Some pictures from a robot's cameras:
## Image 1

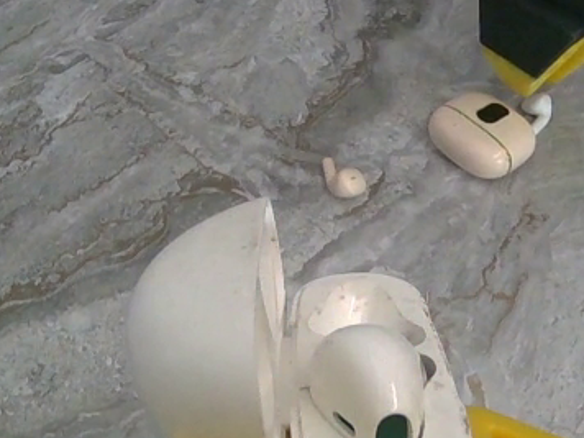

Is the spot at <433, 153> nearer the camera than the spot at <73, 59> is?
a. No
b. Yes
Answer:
b.
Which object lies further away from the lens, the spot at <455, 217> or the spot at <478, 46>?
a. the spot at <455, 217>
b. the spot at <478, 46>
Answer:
b.
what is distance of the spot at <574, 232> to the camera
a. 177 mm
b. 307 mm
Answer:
b.
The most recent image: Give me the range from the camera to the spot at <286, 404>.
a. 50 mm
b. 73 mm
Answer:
b.
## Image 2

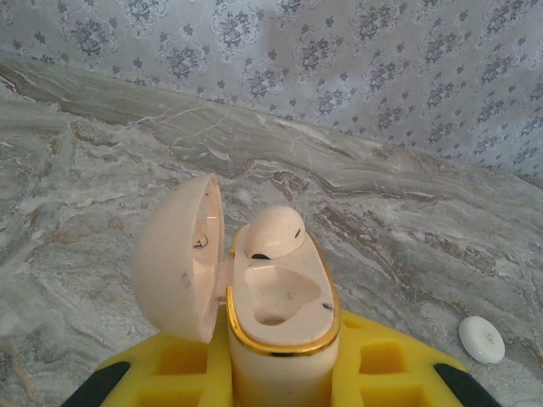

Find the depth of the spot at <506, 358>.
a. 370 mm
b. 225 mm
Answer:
a.
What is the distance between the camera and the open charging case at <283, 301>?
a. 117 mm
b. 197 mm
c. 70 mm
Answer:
c.
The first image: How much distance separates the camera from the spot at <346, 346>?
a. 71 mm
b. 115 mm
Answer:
a.
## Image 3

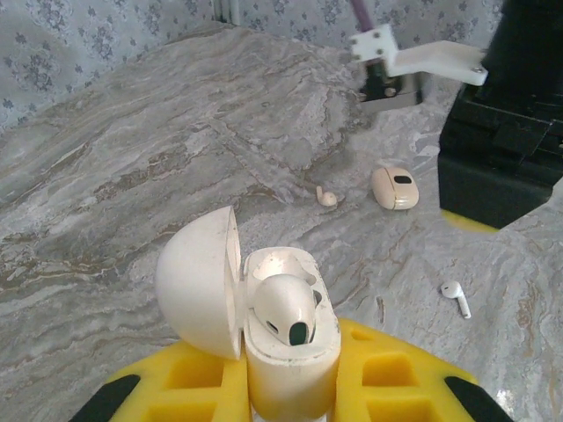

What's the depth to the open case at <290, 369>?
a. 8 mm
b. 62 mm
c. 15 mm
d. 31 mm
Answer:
b.
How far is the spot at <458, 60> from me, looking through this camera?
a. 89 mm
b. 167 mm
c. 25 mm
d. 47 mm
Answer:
b.
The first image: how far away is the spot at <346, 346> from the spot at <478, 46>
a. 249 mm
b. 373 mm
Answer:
b.
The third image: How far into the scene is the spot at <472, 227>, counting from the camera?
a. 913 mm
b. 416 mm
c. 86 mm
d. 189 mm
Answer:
d.
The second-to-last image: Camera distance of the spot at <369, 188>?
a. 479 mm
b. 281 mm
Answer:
a.
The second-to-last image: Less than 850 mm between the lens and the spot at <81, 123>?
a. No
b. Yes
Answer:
b.
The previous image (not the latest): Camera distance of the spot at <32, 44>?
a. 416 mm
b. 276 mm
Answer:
a.
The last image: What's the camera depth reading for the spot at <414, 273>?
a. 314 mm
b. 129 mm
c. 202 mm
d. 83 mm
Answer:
a.
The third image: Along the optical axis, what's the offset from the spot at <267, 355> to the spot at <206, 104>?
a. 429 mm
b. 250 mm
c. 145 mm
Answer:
a.
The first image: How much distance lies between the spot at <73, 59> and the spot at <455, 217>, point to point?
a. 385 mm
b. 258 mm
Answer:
b.
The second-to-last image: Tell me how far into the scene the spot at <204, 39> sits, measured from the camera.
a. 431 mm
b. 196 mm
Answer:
a.
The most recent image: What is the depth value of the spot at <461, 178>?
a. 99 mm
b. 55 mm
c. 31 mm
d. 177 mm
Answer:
d.
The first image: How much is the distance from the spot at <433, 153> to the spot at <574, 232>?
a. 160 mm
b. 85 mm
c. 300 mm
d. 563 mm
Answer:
b.
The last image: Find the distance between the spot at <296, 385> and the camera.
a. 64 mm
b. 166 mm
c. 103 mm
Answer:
a.
